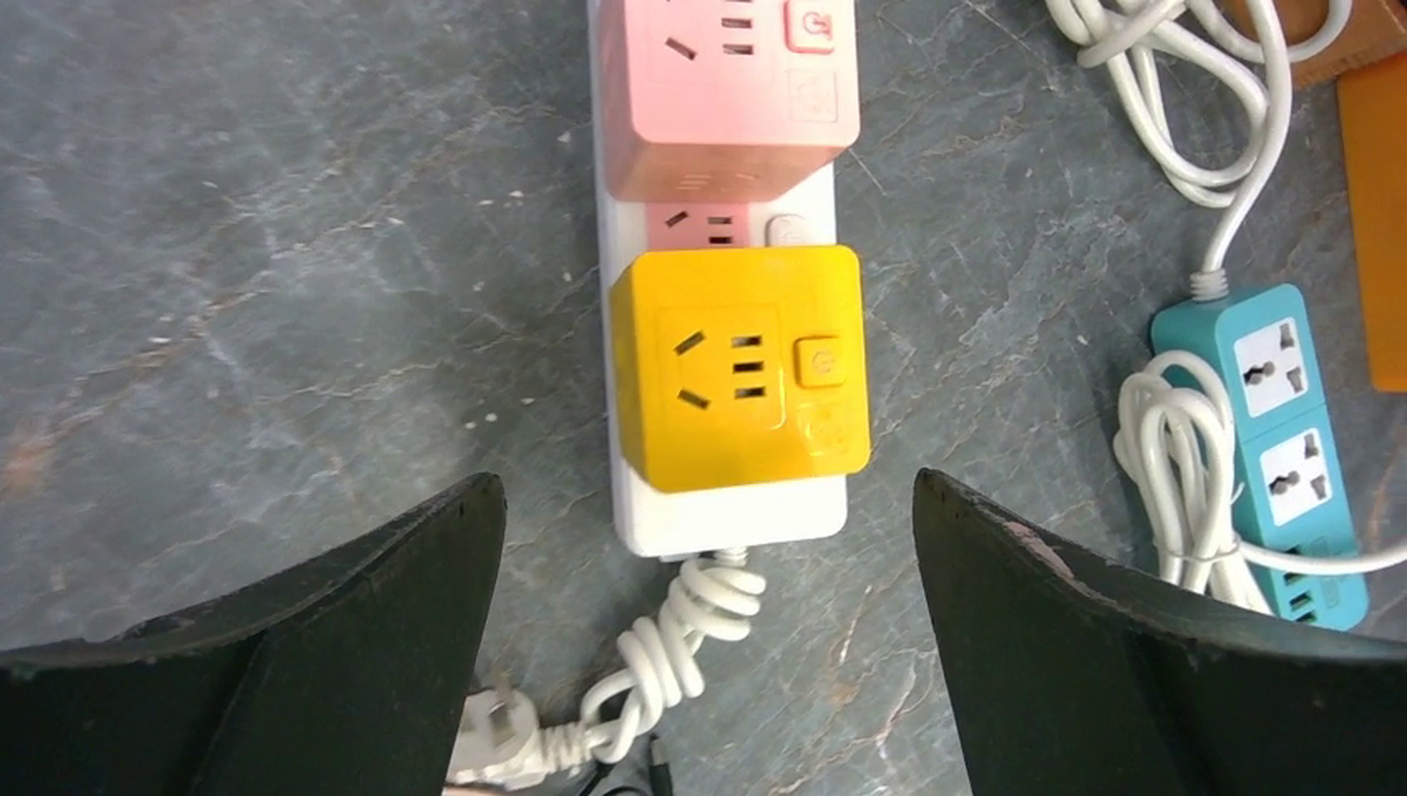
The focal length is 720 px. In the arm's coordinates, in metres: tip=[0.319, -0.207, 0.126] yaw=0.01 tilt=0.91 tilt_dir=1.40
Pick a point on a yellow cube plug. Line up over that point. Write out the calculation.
Yellow cube plug: at (735, 368)
Where the gripper would land: (682, 478)
Offset right in the picture ≈ 0.013 m
Offset up in the picture ≈ 0.027 m
Picture right, in the arm's axes = (cos(yaw), sin(yaw)) = (cos(0.01), sin(0.01)) = (1.000, 0.010)
Picture up, in the arm's axes = (-sin(yaw), cos(yaw)) = (-0.010, 1.000)
Move = offset right * picture right + offset up * picture up = 0.013 * (1.000, 0.010) + 0.027 * (-0.010, 1.000) = (0.013, 0.027) m
Goal = tip + move = (0.319, -0.207) + (0.013, 0.027) = (0.332, -0.180) m
Distance to move = sqrt(0.013^2 + 0.027^2) = 0.030 m
Lined up before moving (within 0.02 m)? 0.030 >= 0.02, so no
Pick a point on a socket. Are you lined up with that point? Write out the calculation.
Socket: at (730, 514)
Where the gripper would land: (682, 478)
Offset right in the picture ≈ 0.029 m
Offset up in the picture ≈ -0.018 m
Picture right, in the arm's axes = (cos(yaw), sin(yaw)) = (cos(0.01), sin(0.01)) = (1.000, 0.010)
Picture up, in the arm's axes = (-sin(yaw), cos(yaw)) = (-0.010, 1.000)
Move = offset right * picture right + offset up * picture up = 0.029 * (1.000, 0.010) + (-0.018) * (-0.010, 1.000) = (0.029, -0.018) m
Goal = tip + move = (0.319, -0.207) + (0.029, -0.018) = (0.348, -0.225) m
Distance to move = sqrt(0.029^2 + (-0.018)^2) = 0.034 m
Lined up (within 0.02 m)? 0.034 >= 0.02, so no
